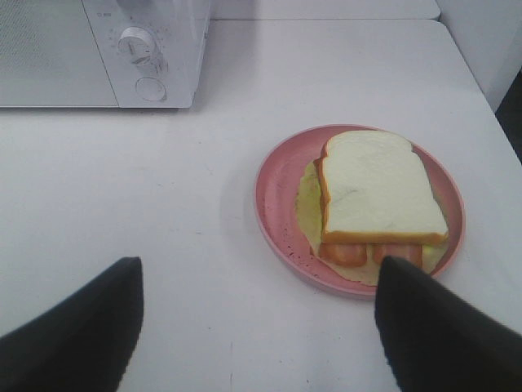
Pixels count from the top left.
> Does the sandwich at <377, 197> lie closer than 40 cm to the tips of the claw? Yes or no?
Yes.
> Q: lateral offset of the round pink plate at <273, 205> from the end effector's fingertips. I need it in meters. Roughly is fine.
right 0.02
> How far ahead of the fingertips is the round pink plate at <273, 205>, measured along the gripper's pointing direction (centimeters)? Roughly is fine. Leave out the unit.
29
